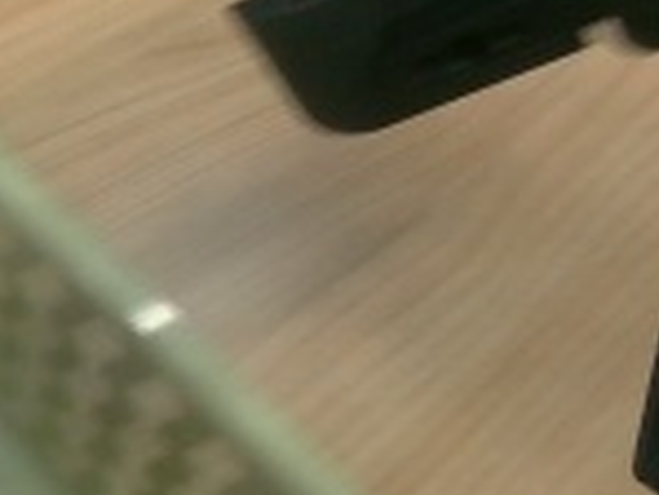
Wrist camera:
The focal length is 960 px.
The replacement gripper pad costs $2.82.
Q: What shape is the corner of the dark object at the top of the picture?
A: The corner is rounded.
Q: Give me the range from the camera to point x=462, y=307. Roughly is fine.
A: Estimated at 28 centimetres.
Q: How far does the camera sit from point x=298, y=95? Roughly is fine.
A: That's 13 centimetres.
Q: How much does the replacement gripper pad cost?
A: The replacement gripper pad costs $2.82.
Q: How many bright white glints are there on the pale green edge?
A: Just one.
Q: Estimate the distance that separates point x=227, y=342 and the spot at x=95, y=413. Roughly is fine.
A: Straight line: 8 centimetres.
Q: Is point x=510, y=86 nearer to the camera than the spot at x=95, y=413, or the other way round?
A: The spot at x=95, y=413 is closer.
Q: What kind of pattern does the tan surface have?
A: Streaky wood grain
